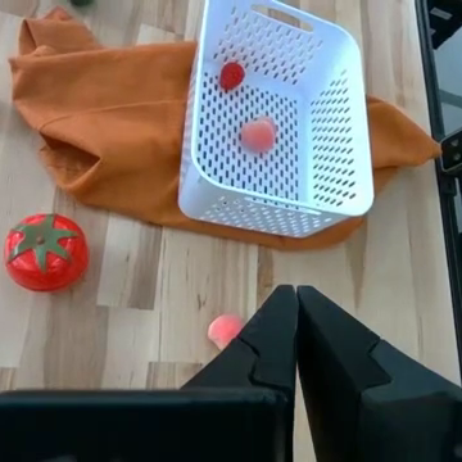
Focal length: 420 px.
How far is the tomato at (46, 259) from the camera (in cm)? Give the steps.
Physical size ≈ 5.2 cm
Edge pixels: (46, 214), (46, 290)
Size in pixels = 290 − 214 = 76 px
Depth = focal length × physical size / size in pixels = 420 × 5.2 / 76 = 28.7 cm
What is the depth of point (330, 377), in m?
0.072
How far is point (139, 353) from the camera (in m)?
0.324
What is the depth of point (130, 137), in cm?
33.8
